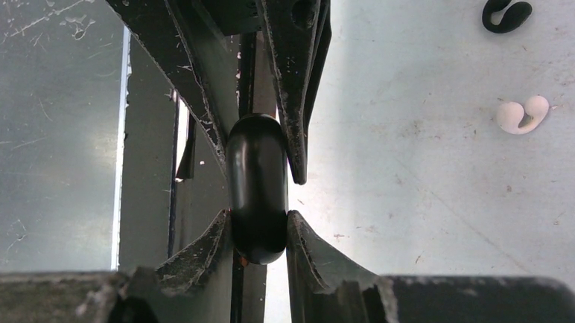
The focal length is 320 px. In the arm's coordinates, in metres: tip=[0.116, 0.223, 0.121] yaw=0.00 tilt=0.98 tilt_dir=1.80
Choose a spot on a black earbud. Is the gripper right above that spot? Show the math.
Black earbud: pixel (518, 18)
Going straight down, the gripper lands at: (260, 217)
Offset right in the picture ≈ 0.142 m
Offset up in the picture ≈ 0.124 m
Picture right, in the arm's axes = (cos(yaw), sin(yaw)) = (cos(0.00), sin(0.00)) = (1.000, 0.000)
Picture up, in the arm's axes = (-sin(yaw), cos(yaw)) = (0.000, 1.000)
Move = offset right × picture right + offset up × picture up = 0.142 × (1.000, 0.000) + 0.124 × (0.000, 1.000) = (0.142, 0.124) m
Goal = tip + move = (0.116, 0.223) + (0.142, 0.124) = (0.258, 0.347) m
Length of the move = √(0.142² + 0.124²) = 0.189 m
Lined up (within 0.02 m)? 0.189 ≥ 0.02, so no
